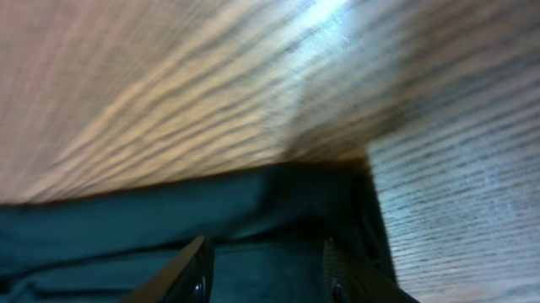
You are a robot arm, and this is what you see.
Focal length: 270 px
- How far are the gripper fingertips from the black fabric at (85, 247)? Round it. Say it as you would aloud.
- Twenty-one centimetres
